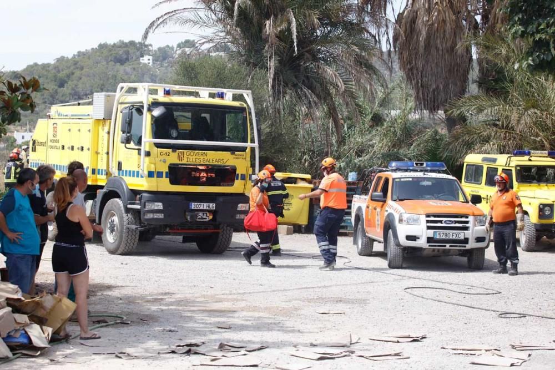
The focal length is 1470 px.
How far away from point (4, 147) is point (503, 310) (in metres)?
63.3

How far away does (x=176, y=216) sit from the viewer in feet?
88.3

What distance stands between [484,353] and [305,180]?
2487 cm

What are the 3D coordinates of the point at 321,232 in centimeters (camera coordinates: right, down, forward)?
(74, 80, 2482)

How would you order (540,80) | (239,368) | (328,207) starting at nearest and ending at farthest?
1. (239,368)
2. (328,207)
3. (540,80)

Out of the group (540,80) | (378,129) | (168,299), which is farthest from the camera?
(378,129)

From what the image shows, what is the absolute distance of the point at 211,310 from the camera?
58.1 ft

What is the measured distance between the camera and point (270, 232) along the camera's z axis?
25.5 meters

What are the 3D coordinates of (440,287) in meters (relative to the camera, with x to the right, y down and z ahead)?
(2.43, 1.52, 21.82)

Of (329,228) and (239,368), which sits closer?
(239,368)

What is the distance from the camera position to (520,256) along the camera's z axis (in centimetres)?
3145

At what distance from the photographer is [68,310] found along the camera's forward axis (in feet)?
45.6

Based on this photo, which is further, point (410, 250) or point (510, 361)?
point (410, 250)

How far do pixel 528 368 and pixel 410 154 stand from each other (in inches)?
1472

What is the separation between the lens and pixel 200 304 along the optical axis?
18.5 meters

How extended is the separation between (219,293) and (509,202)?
647 cm

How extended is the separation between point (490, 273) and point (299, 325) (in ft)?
31.9

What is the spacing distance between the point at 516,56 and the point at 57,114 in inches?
578

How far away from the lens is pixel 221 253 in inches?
1174

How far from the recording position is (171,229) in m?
27.8

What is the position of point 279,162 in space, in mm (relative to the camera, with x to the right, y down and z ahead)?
(75, -680, 43899)

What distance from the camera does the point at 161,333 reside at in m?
15.1

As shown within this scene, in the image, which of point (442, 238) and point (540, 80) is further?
point (540, 80)
